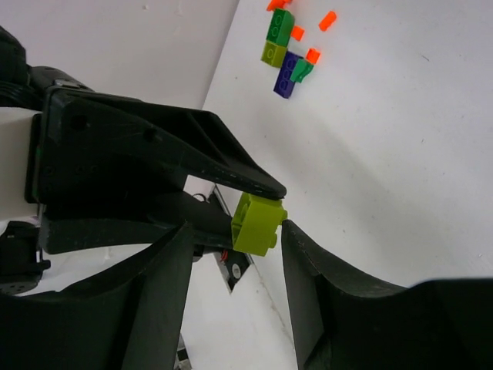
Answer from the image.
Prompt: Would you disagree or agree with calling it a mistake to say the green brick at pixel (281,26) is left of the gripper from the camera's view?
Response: agree

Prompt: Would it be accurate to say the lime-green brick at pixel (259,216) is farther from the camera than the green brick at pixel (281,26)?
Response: no

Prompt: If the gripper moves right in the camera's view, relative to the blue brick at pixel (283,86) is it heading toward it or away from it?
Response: toward it

